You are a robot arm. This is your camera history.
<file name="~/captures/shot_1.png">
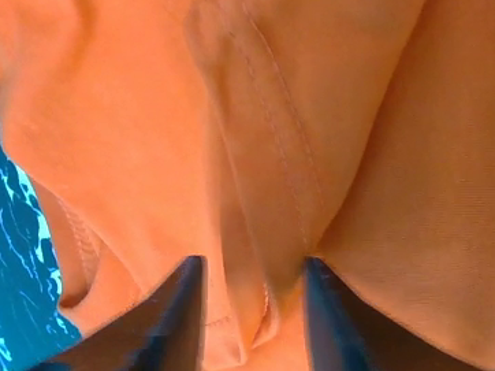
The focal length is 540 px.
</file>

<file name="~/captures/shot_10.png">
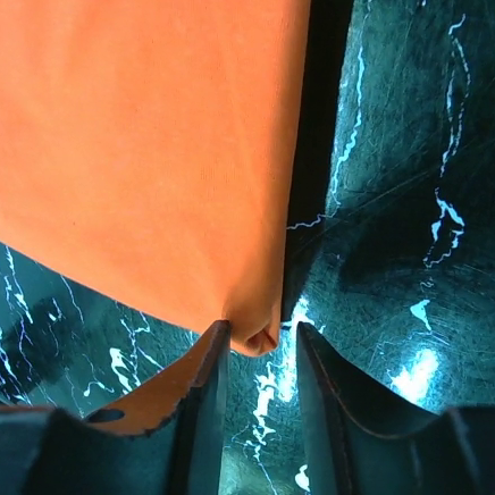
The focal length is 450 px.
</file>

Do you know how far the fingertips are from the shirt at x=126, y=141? about 7.5 centimeters
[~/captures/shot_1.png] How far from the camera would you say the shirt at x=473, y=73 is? about 10.9 centimeters
